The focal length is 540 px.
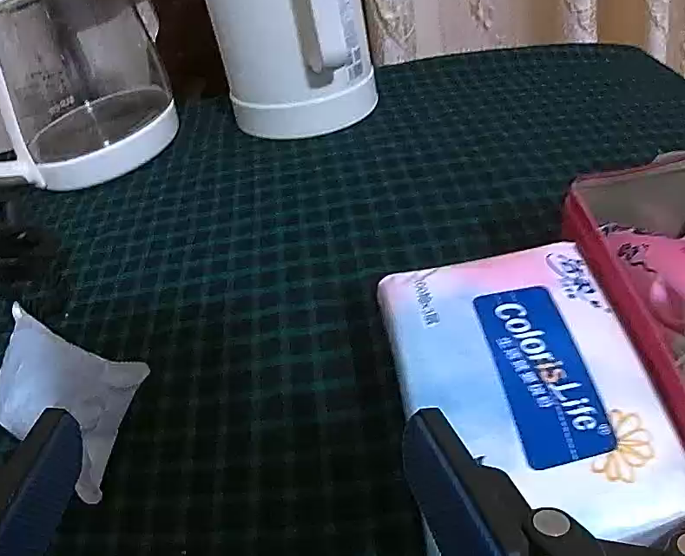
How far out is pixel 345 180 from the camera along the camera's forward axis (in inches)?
14.01

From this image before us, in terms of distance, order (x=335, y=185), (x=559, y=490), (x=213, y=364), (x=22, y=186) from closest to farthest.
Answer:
(x=559, y=490), (x=213, y=364), (x=335, y=185), (x=22, y=186)

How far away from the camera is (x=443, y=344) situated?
0.593 feet

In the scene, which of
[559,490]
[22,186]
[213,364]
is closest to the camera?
[559,490]

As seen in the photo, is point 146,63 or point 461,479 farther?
point 146,63

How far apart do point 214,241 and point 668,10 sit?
2.162 feet

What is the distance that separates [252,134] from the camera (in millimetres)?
423

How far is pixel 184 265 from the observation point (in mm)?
309

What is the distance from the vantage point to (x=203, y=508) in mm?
193

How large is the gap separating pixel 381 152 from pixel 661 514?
30.5 cm

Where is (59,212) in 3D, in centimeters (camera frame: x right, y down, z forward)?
(-22.3, -5.3, 38.1)

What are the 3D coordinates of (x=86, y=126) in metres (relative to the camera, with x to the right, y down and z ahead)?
(-0.202, -0.124, 0.383)

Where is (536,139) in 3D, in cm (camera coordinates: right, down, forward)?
(14.6, -10.0, 37.1)

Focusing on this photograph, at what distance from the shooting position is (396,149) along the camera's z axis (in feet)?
1.245

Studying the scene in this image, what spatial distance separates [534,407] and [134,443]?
168mm

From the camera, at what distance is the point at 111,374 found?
204mm

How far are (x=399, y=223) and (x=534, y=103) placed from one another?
0.654 feet

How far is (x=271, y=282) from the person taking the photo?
290mm

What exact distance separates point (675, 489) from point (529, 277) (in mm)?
97

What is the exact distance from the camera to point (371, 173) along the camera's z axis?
359 mm

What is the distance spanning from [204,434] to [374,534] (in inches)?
3.42

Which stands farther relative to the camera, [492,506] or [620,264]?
[620,264]

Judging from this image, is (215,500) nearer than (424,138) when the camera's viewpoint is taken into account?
Yes
